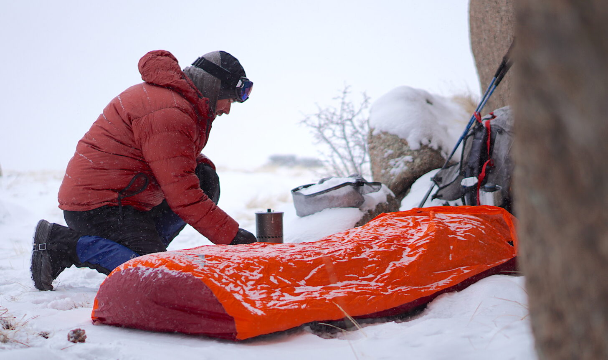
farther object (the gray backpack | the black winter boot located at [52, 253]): gray backpack
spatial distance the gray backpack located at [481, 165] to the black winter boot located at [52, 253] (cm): 212
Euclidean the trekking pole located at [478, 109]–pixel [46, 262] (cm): 232
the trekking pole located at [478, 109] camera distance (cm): 312
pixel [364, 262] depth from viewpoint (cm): 195
